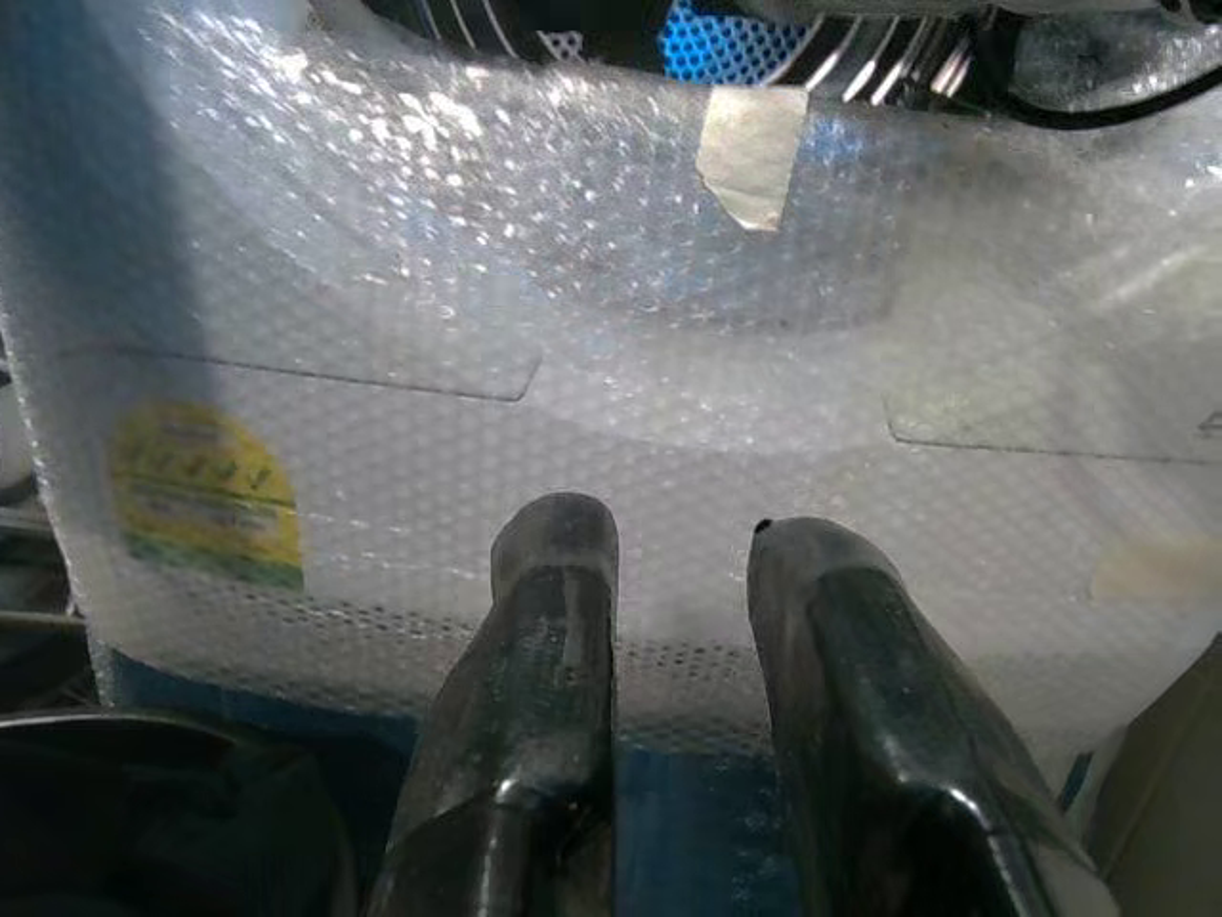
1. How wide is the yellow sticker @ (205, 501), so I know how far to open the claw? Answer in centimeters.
It measures about 7.7 cm.
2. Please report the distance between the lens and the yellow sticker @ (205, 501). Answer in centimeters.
31.4 cm from the camera.
